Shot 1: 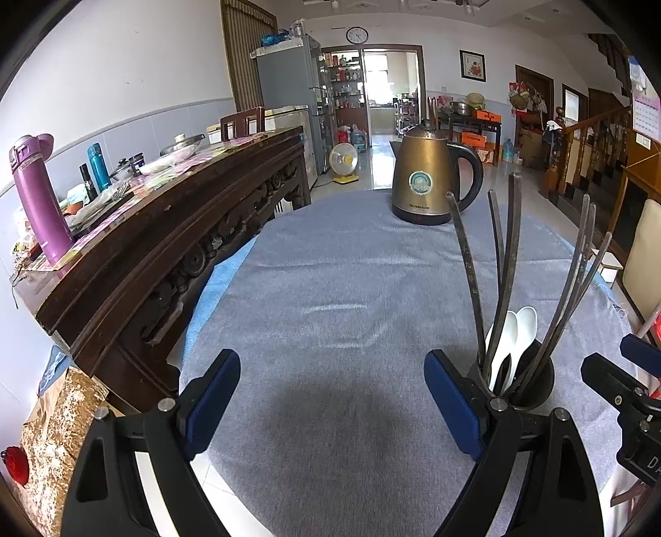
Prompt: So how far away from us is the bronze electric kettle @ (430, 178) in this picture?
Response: approx. 18.2 inches

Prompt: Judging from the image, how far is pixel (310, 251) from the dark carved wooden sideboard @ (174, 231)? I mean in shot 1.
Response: approx. 10.1 inches

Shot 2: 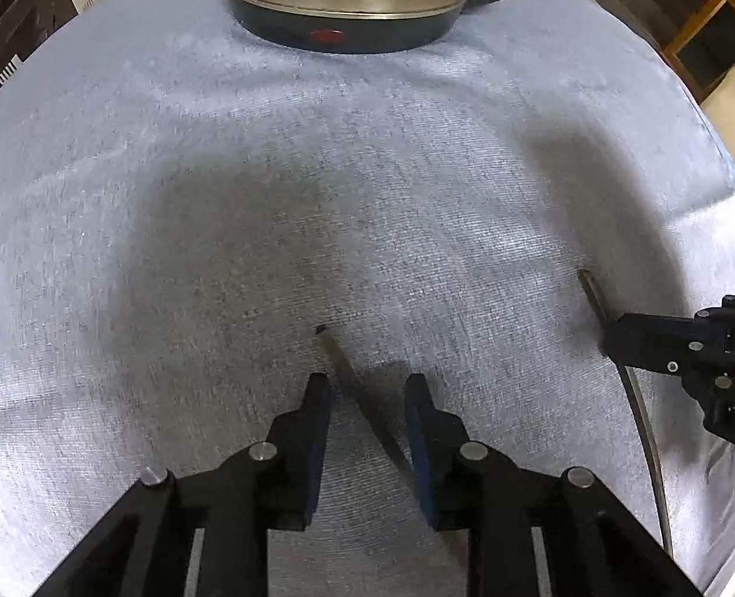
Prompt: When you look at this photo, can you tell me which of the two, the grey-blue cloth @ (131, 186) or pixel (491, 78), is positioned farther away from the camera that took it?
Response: pixel (491, 78)

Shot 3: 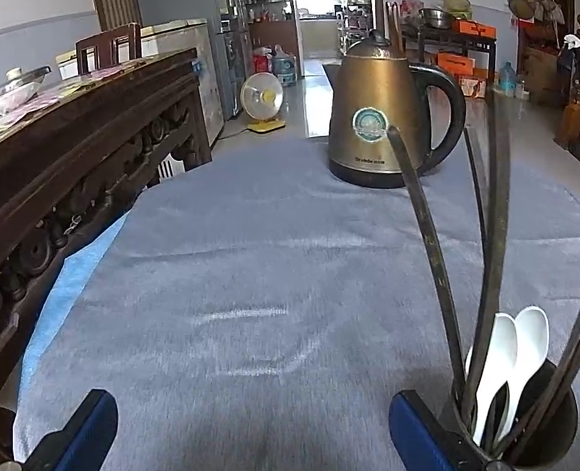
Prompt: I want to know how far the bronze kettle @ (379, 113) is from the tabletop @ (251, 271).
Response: approx. 11.2 inches

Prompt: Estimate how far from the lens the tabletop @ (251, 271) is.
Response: approx. 15.8 inches

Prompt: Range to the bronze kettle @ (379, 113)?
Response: approx. 19.5 inches

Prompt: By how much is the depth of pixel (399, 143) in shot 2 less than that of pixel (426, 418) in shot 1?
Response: 2.9 inches

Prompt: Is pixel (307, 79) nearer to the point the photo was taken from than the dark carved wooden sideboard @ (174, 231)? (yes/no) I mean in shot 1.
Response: no

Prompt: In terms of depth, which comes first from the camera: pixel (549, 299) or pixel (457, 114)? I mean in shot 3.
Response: pixel (549, 299)

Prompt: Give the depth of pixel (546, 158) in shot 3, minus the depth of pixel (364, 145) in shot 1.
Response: -54.9 inches

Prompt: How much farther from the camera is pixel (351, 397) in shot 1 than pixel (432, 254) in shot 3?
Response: 4.7 inches

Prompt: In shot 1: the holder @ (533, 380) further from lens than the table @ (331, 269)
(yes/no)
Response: no

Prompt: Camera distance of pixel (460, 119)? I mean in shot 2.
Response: approx. 6.3 inches

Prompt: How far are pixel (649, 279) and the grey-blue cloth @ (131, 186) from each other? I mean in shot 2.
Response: approx. 10.8 inches

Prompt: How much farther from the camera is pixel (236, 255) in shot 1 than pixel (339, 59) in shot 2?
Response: 13.3 inches

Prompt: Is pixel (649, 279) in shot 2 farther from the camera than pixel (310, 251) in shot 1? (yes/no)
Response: no

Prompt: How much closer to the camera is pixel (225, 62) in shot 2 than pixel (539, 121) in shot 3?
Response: 116.5 inches

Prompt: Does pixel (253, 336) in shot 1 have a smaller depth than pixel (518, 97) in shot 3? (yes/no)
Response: yes

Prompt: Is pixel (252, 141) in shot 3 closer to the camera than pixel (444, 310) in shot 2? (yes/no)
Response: no

